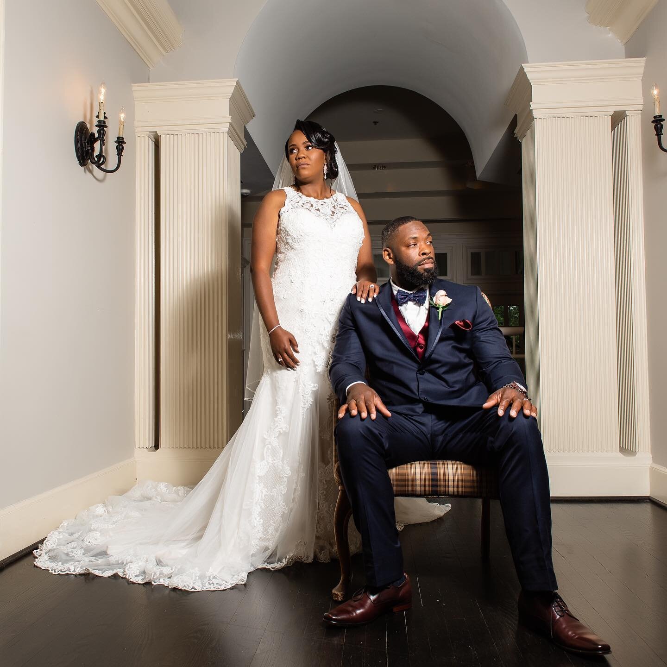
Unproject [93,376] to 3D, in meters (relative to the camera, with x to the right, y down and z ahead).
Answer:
(-1.44, 0.26, 3.56)

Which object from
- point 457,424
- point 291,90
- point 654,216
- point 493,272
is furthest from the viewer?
point 493,272

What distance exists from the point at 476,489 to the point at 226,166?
2.95 metres

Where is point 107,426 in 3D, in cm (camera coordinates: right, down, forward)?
(-142, 59, 373)

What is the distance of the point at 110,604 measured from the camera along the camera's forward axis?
2.15 metres

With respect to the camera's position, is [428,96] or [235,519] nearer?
[235,519]

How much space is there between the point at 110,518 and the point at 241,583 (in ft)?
3.46

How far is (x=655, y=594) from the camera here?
2.20 meters

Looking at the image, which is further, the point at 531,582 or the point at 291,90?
the point at 291,90

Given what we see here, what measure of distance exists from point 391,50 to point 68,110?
3.44 m

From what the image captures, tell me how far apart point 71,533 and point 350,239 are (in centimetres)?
199

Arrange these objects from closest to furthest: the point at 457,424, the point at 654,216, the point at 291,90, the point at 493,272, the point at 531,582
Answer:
1. the point at 531,582
2. the point at 457,424
3. the point at 654,216
4. the point at 291,90
5. the point at 493,272

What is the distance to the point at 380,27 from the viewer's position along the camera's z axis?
5242 millimetres

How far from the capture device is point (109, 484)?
3.69m

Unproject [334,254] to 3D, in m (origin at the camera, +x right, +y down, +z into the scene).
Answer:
(0.00, -0.38, 2.89)

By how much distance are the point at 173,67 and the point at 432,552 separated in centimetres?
376

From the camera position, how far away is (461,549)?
2.76 metres

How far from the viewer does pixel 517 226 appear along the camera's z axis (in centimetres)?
873

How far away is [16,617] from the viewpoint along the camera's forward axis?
2037 mm

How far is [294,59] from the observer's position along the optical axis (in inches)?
205

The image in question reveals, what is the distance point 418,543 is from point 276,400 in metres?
0.97

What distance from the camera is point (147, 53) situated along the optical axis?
427 centimetres

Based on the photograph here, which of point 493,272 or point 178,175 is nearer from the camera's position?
point 178,175
